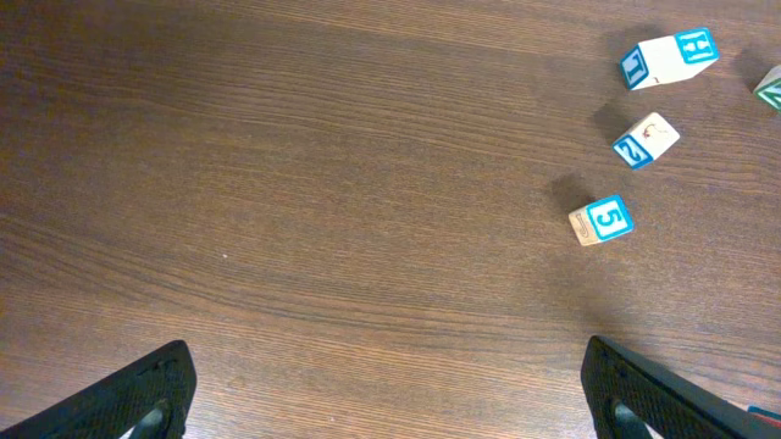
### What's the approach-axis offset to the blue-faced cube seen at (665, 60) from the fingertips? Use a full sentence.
The fingertips would draw even with the blue-faced cube seen at (665, 60) after a forward move of 28.7 cm.

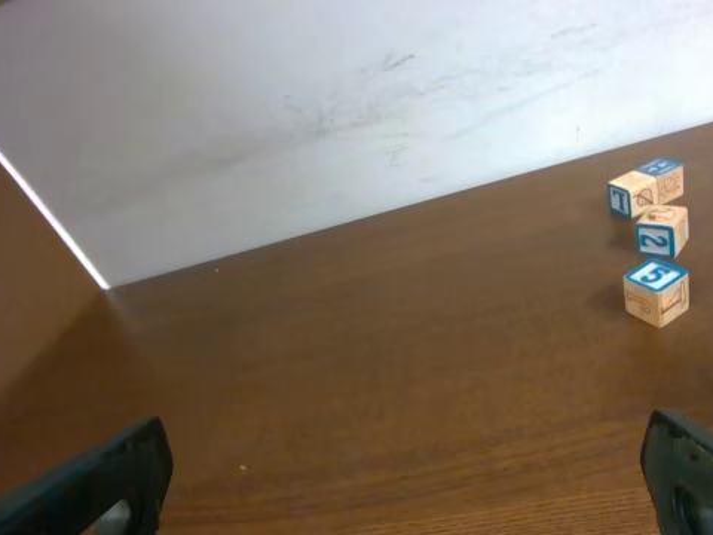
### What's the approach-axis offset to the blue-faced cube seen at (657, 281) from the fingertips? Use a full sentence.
The fingertips would draw even with the blue-faced cube seen at (657, 281) after a forward move of 21.2 cm.

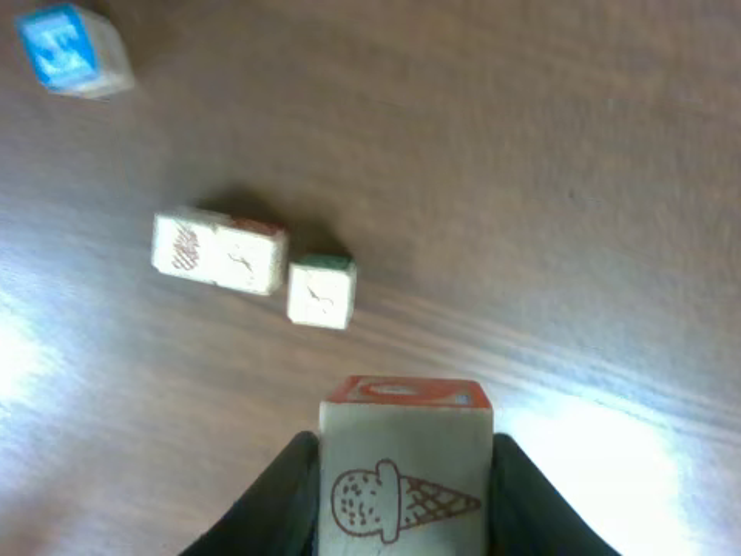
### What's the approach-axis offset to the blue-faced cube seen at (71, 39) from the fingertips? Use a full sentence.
The fingertips would draw even with the blue-faced cube seen at (71, 39) after a forward move of 18.7 cm.

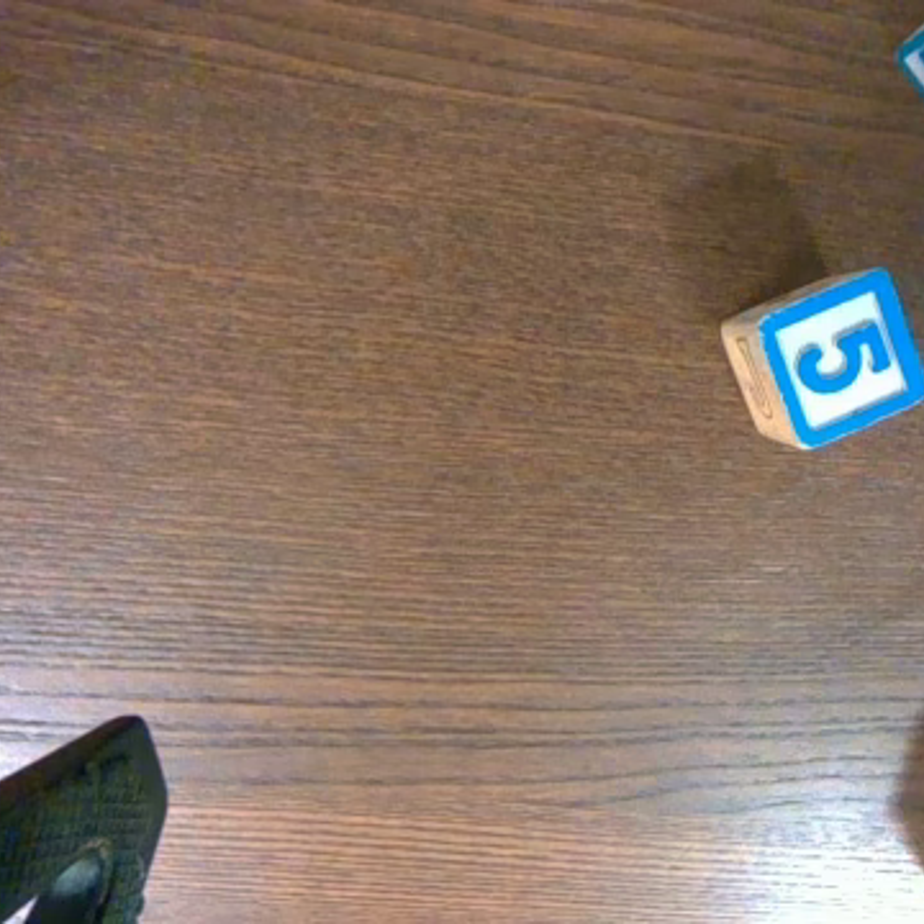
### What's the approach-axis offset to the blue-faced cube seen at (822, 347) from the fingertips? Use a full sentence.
The fingertips would draw even with the blue-faced cube seen at (822, 347) after a forward move of 9.6 cm.

